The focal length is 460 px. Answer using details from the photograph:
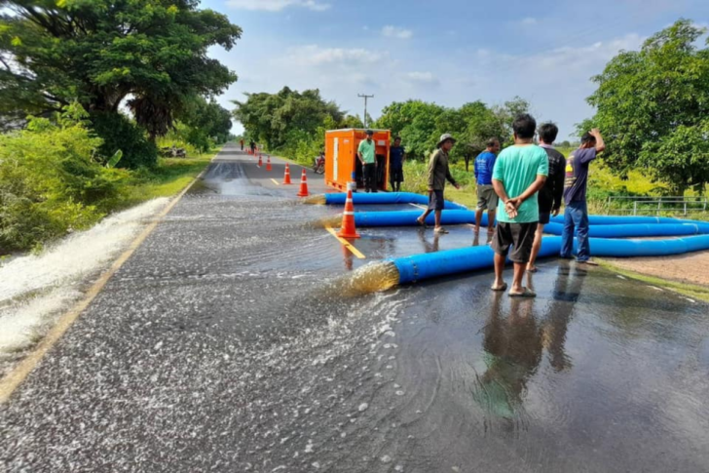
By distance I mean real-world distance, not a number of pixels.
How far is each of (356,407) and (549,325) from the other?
7.65 feet

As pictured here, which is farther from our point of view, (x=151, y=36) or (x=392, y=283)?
(x=151, y=36)

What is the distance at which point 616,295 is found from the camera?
526cm

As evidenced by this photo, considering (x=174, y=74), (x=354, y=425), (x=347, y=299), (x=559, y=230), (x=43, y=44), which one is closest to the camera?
(x=354, y=425)

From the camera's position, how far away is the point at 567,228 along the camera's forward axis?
672cm

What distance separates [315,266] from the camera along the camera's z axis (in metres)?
6.16

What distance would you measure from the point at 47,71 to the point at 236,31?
11.1m

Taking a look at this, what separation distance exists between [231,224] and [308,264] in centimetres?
348

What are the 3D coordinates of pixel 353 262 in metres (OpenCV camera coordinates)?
(-0.02, 0.37, 6.41)

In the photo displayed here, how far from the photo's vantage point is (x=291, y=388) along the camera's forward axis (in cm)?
305

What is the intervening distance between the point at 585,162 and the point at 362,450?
5.34 m

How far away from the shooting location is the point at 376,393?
3.01 m

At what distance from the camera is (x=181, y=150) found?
138ft

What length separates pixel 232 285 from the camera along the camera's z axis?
5273mm

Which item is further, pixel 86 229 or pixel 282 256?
pixel 86 229

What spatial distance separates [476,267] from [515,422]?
342cm

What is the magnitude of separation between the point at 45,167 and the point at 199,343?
7.39 meters

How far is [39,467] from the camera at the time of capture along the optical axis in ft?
7.52

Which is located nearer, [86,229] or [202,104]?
[86,229]

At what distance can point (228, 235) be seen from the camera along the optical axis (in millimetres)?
8102

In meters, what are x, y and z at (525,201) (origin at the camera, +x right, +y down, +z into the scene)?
(1.75, -0.36, 4.71)

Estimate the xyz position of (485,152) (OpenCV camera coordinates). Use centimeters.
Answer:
(225, -144, 792)

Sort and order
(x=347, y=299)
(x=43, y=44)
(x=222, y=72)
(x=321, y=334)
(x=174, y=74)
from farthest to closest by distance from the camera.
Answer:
(x=222, y=72), (x=174, y=74), (x=43, y=44), (x=347, y=299), (x=321, y=334)
